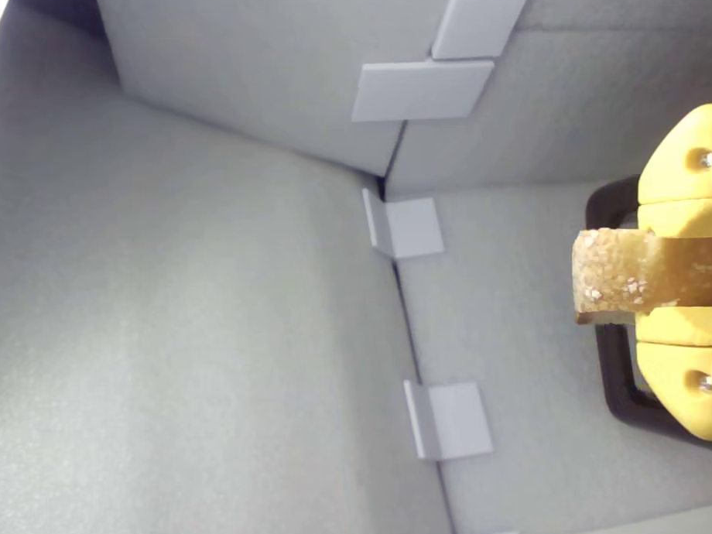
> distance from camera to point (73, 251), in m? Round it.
0.39 metres
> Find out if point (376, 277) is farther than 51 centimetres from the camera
yep
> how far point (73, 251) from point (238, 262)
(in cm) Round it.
14 centimetres
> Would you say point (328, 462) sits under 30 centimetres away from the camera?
nope
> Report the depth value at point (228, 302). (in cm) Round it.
47 centimetres
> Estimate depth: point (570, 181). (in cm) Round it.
80 centimetres
